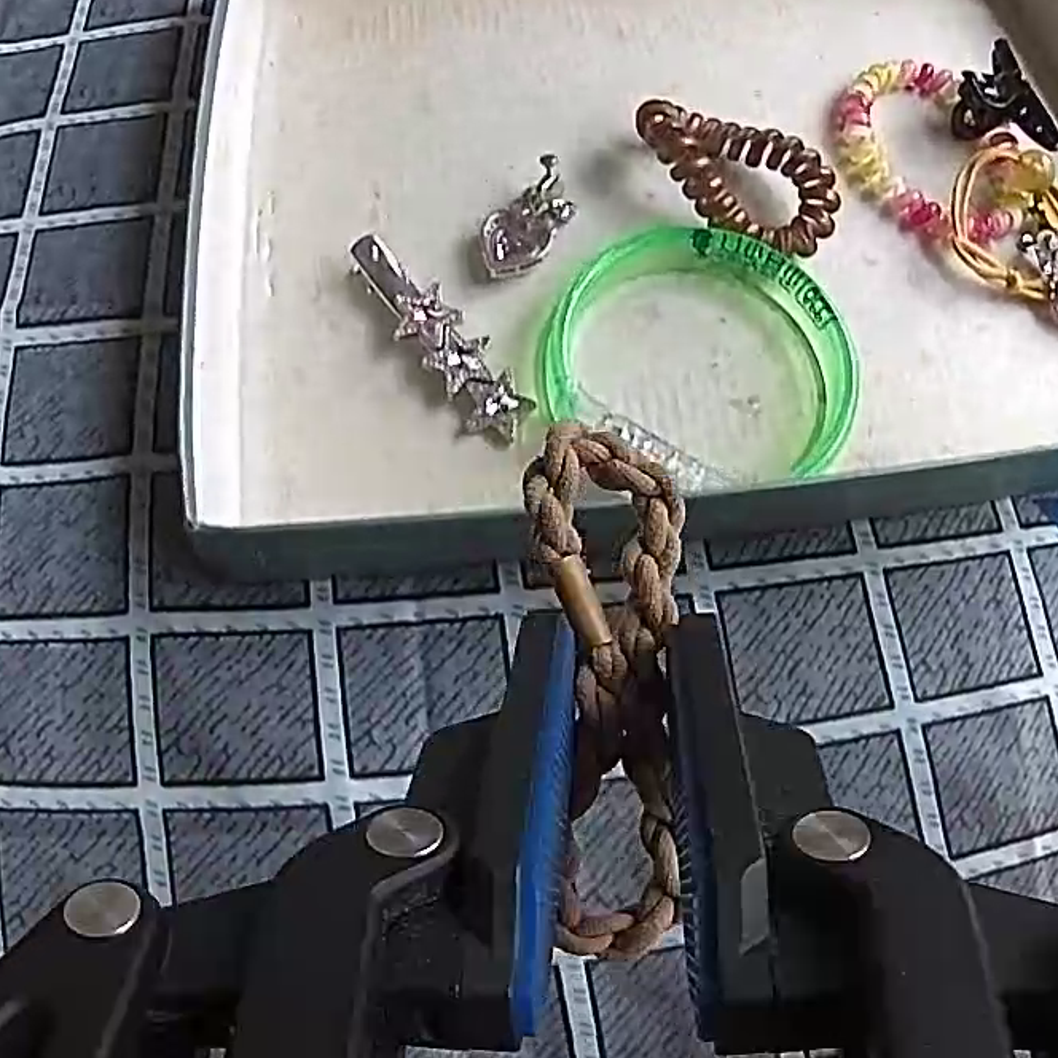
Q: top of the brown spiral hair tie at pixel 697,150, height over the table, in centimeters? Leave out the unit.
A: 2.7
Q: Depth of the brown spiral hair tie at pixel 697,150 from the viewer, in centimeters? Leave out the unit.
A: 25.2
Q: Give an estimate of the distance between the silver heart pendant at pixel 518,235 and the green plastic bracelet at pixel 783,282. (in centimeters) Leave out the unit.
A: 7.0
